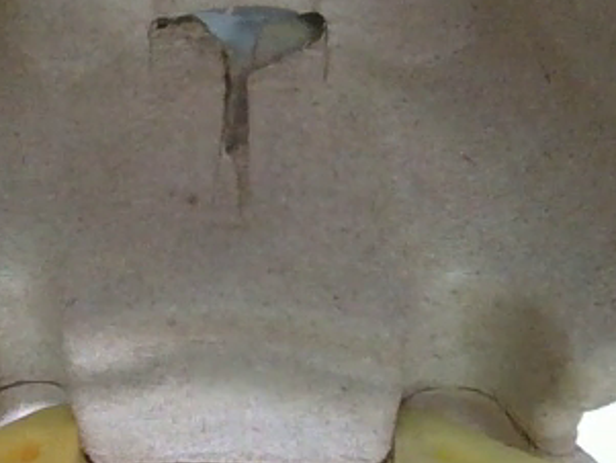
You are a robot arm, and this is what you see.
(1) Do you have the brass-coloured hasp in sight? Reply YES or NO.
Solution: NO
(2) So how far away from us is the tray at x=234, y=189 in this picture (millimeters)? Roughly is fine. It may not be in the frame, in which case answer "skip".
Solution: 90 millimetres
